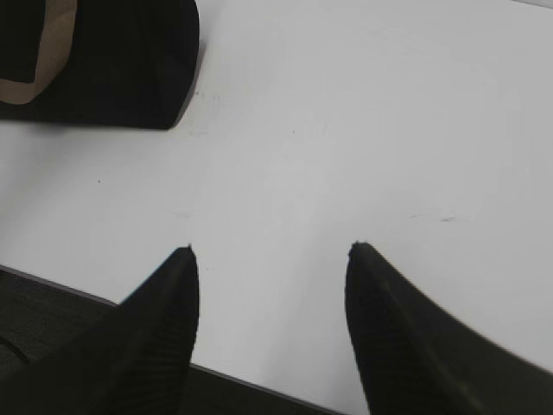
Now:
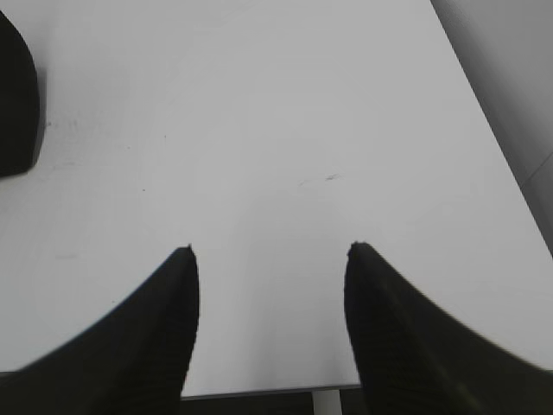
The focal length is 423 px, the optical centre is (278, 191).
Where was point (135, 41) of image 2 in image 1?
[291, 37]
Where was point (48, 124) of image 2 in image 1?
[196, 93]
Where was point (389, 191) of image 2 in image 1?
[508, 253]
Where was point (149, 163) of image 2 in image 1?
[272, 152]
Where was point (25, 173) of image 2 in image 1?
[166, 130]
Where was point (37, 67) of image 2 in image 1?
[201, 39]
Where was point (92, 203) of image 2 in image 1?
[214, 174]
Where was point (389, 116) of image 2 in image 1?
[530, 174]
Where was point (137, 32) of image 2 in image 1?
[295, 28]
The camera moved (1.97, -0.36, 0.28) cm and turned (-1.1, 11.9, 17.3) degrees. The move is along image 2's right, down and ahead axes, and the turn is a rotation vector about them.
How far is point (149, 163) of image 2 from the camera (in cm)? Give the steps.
In image 1: (272, 152)
Lens distortion: small
Without the rotation = (272, 152) rotated by (1.1, -11.9, -17.3) degrees = (171, 160)
Disparity in x = 171 - 149 = 22 px
Pixels from centre = 171 - 278 = -107 px
Depth = (focal length * move right - pixels from centre * move ahead) / disparity = (423 * 1.97 - (-107) * 0.28) / 22 = (833.31 - (-29.96)) / 22 = 863.27 / 22 = 39.2 cm
